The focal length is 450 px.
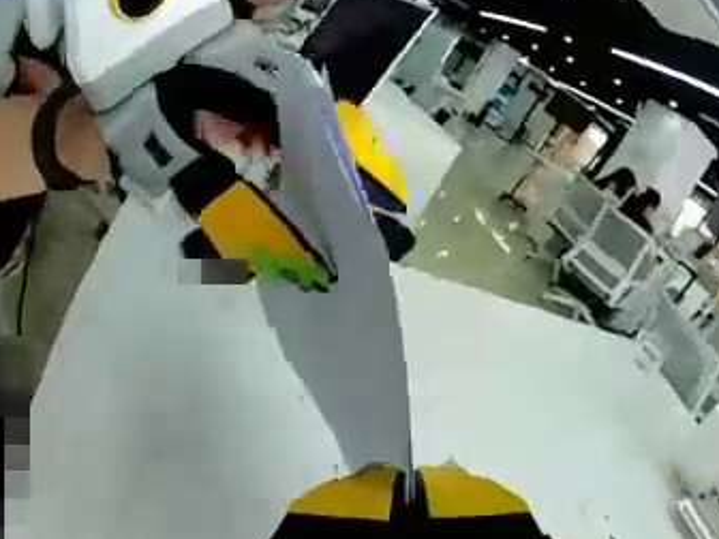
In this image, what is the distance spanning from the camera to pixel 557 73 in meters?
5.109

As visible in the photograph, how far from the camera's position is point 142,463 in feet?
0.932

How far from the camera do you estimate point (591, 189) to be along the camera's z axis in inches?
127.41

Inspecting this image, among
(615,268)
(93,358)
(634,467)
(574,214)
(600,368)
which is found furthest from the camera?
(574,214)

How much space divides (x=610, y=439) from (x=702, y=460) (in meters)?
0.189

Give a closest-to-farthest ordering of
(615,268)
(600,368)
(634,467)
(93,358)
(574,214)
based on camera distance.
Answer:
1. (93,358)
2. (634,467)
3. (600,368)
4. (615,268)
5. (574,214)

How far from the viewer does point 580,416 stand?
609mm

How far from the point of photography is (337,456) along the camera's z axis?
0.376m

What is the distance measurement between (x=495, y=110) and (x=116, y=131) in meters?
5.648

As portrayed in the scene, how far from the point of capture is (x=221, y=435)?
34.1cm

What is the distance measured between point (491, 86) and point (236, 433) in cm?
556.2

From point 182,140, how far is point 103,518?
25.0cm

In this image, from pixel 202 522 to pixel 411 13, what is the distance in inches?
28.85

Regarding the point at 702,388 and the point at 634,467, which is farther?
the point at 702,388

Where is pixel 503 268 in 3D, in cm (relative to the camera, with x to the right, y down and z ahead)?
(113.4, -0.7, 343.0)

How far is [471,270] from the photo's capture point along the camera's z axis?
312.4 centimetres

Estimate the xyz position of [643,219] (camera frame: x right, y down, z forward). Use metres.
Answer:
(1.946, -0.349, 2.661)

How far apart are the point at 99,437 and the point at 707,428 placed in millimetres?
801

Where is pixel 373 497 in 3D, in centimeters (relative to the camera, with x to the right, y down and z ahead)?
(0.2, 5.0, 9.1)

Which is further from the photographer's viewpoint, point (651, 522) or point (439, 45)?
point (439, 45)

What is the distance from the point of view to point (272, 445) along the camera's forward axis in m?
0.356

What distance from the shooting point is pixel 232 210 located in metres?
0.146

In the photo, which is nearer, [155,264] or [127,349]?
[127,349]
